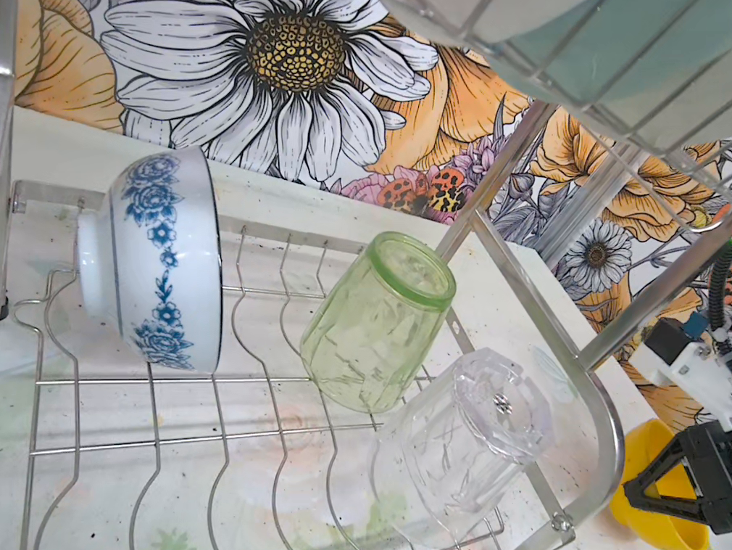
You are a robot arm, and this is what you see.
For the blue-and-white bowl, the width is 2.7 in.
The estimated depth of the blue-and-white bowl from the camera is 8.7 in.
